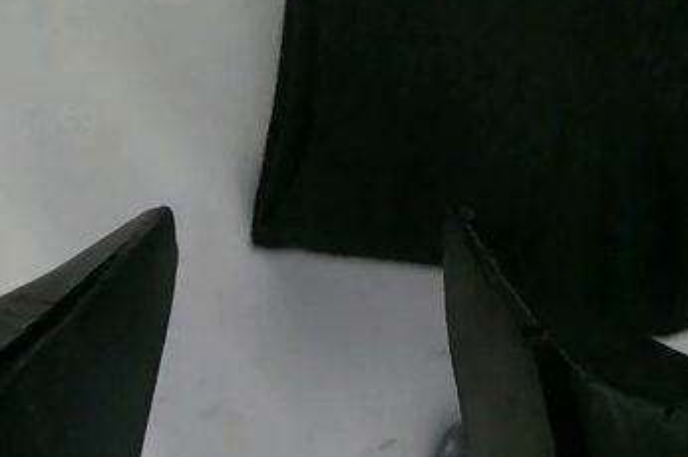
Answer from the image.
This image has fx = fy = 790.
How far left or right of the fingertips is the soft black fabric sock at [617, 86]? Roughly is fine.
Right: 7 cm
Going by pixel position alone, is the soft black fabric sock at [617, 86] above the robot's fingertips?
Yes
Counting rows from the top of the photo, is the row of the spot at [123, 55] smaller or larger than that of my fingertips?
Smaller
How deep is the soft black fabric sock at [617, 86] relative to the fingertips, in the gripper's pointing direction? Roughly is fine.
4 cm
